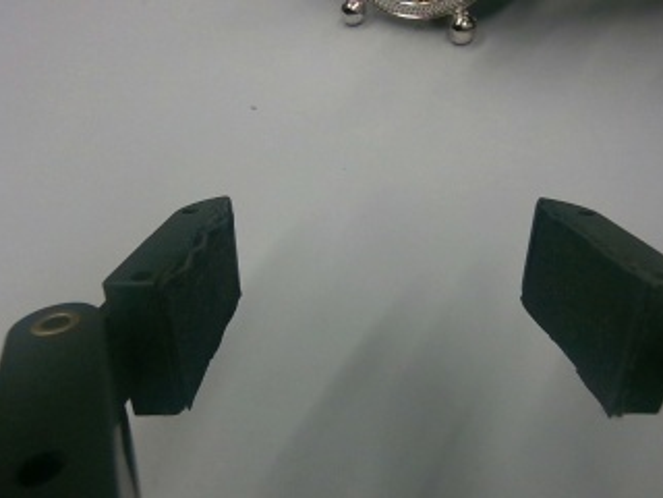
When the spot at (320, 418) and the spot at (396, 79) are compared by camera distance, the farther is the spot at (396, 79).
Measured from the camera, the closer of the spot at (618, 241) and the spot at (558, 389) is the spot at (618, 241).
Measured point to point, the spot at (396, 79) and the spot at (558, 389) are 14.3cm apart.
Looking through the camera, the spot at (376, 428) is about 11.9cm away.
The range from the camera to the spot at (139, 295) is 7.3cm.
